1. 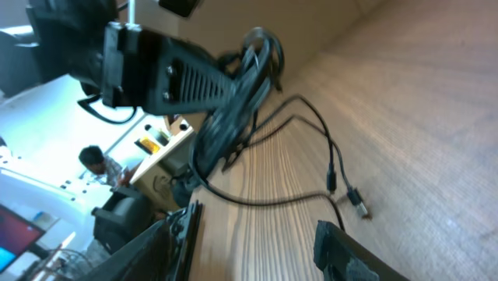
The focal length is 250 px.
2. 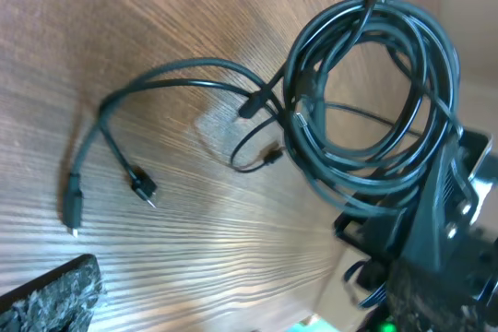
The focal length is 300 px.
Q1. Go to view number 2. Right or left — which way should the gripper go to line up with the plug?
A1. left

